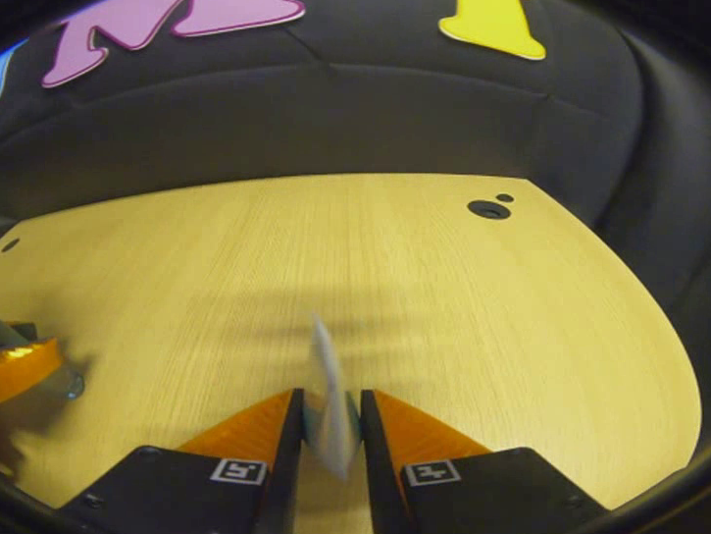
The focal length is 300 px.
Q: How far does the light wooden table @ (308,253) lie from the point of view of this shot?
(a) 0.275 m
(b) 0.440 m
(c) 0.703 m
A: a
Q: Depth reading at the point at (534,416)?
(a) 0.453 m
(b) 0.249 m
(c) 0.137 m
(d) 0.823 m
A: c
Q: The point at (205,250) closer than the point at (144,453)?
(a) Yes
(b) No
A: b
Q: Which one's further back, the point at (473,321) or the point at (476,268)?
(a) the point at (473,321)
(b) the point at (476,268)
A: b
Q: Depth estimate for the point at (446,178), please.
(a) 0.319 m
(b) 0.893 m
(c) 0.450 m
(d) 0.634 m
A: c
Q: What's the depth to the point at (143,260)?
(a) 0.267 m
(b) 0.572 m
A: a
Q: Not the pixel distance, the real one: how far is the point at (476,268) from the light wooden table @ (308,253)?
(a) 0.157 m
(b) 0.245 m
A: a
